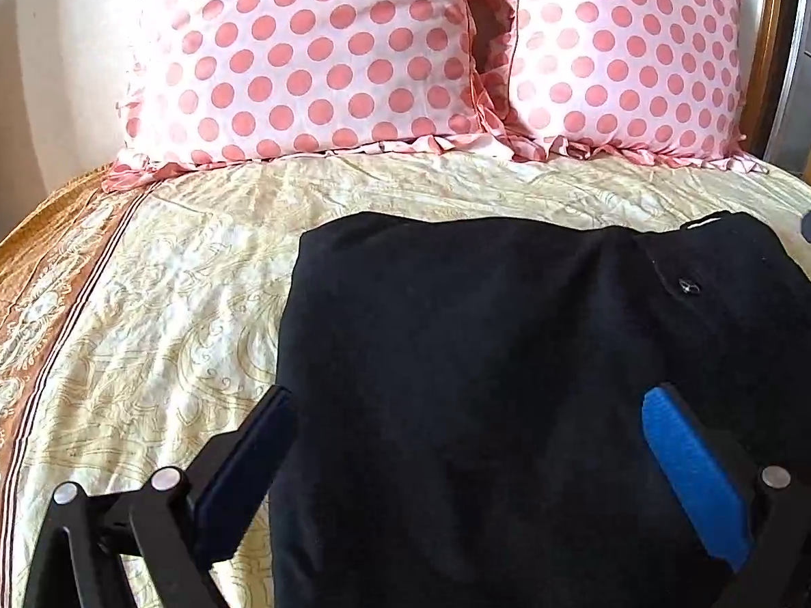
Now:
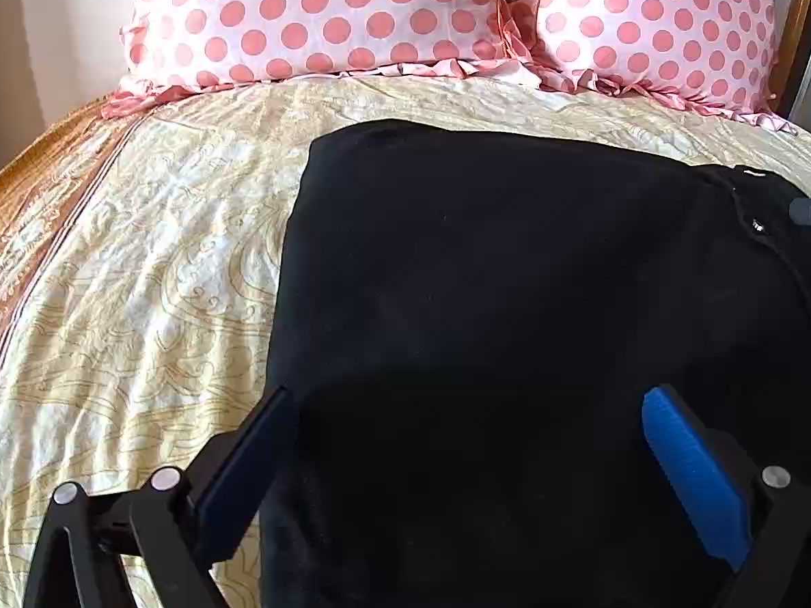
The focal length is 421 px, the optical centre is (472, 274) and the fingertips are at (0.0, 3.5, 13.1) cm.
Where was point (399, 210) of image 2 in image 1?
[379, 301]
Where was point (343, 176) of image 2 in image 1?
[329, 269]
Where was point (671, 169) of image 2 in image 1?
[618, 240]
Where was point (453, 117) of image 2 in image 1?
[431, 197]
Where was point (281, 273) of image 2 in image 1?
[280, 352]
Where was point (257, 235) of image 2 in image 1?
[260, 321]
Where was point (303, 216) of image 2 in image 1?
[296, 304]
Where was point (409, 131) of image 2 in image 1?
[386, 225]
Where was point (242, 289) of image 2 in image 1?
[250, 371]
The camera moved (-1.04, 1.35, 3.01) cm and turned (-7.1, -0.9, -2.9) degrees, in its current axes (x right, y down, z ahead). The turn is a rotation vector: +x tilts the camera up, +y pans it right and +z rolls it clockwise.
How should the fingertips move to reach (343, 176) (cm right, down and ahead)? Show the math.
Same point in image 1: (329, 269)
Lens distortion: too large to triangulate
Depth by eye ≈ 17.9 cm
Right of the camera ≈ -5.8 cm
Down from the camera ≈ -4.4 cm
From the fingertips = (right, down, depth) − fingertips = (-5.8, -4.4, 17.9) − (0.0, 3.5, 13.1) = (-5.8, -7.9, 4.8) cm
Is that point where the fingertips would close? no
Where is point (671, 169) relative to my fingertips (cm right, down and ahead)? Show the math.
Same point in image 1: (618, 240)
Lens distortion: too large to triangulate
Depth by eye ≈ 21.2 cm
Right of the camera ≈ 11.2 cm
Down from the camera ≈ -5.9 cm
From the fingertips = (right, down, depth) − fingertips = (11.2, -5.9, 21.2) − (0.0, 3.5, 13.1) = (11.2, -9.4, 8.1) cm
Is that point where the fingertips would close? no
